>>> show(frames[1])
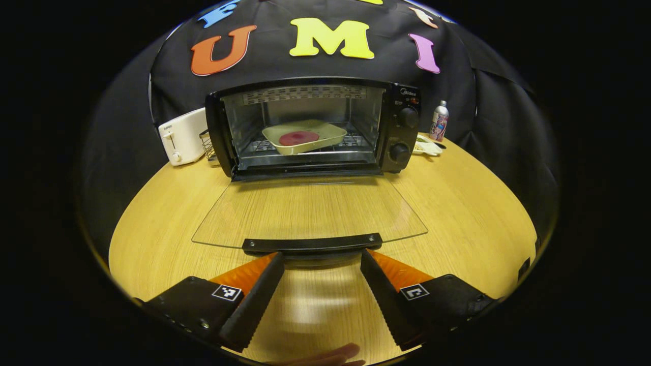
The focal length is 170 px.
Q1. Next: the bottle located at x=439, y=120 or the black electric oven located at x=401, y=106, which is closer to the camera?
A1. I'd say the black electric oven.

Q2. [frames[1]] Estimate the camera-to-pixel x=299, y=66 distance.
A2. It's roughly 41 cm from the lens.

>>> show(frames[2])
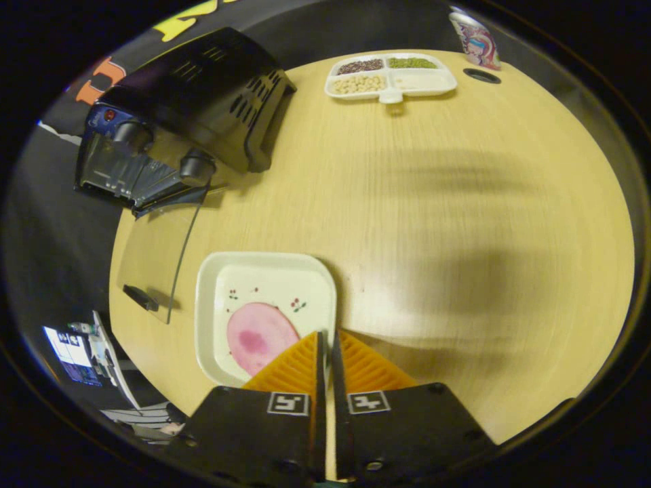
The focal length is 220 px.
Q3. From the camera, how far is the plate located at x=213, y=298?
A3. The depth is 20 cm.

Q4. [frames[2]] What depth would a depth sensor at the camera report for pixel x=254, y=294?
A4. Maybe 19 cm.

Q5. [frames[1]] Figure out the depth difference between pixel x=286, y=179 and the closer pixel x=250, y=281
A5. That's about 19 cm.

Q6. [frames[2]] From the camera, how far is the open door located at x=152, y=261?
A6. 28 cm from the camera.

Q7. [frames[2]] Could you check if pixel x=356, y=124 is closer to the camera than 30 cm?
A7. yes

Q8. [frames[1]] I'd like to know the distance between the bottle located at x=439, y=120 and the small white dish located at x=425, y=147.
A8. Approximately 19 cm.

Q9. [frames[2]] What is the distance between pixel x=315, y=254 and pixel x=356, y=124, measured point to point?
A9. 16 cm or so.

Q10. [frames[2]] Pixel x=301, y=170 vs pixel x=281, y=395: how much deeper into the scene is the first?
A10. Approximately 15 cm.

